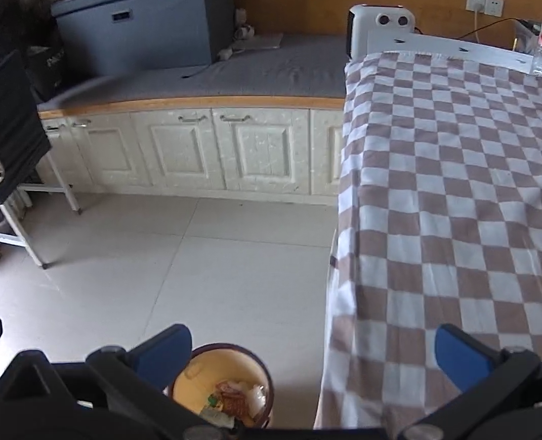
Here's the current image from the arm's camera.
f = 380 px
> How much is the distance from the spot at x=291, y=355 to the spot at x=378, y=247?
[A] 0.55 metres
[B] 1.09 metres
[C] 0.78 metres
[D] 1.54 metres
[C] 0.78 metres
> Estimate the distance that separates the spot at x=206, y=275 and the spot at x=337, y=90.
[A] 0.27 metres
[B] 0.16 metres
[C] 0.45 metres
[D] 0.77 metres
[D] 0.77 metres
> Which of these is closer to the viewer: the spot at x=291, y=355 or the spot at x=206, y=275?
[A] the spot at x=206, y=275
[B] the spot at x=291, y=355
[B] the spot at x=291, y=355
> Is distance camera to the spot at x=451, y=15 smaller than 2.8 metres?
[A] Yes
[B] No
[A] Yes
> How far back from the lens is the spot at x=217, y=154?
[A] 1.42 metres
[B] 2.65 metres
[C] 0.41 metres
[D] 0.76 metres
[A] 1.42 metres
> Is the spot at x=378, y=247 farther from the camera than the spot at x=337, y=90, or is it the other way around?
[A] the spot at x=337, y=90
[B] the spot at x=378, y=247
[A] the spot at x=337, y=90
> Tell me the distance from the camera to the spot at x=284, y=128.
[A] 1.90 metres
[B] 1.27 metres
[C] 2.85 metres
[B] 1.27 metres
> Measure the straight-line distance from the spot at x=451, y=15 to the spot at x=284, y=128.
[A] 1.62 metres
[B] 0.91 metres
[B] 0.91 metres
